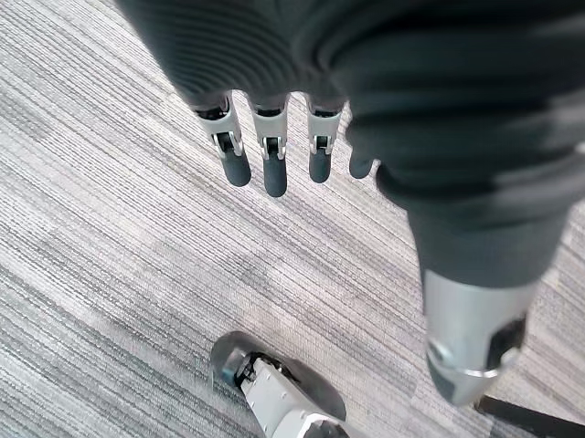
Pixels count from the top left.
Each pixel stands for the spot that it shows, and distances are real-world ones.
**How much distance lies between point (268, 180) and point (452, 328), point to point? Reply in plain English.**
The distance separating point (268, 180) and point (452, 328) is roughly 131 mm.

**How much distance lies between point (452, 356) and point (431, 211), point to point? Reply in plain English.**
The distance separating point (452, 356) and point (431, 211) is roughly 38 mm.

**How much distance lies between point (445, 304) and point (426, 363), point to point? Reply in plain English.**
The distance separating point (445, 304) and point (426, 363) is roughly 397 mm.

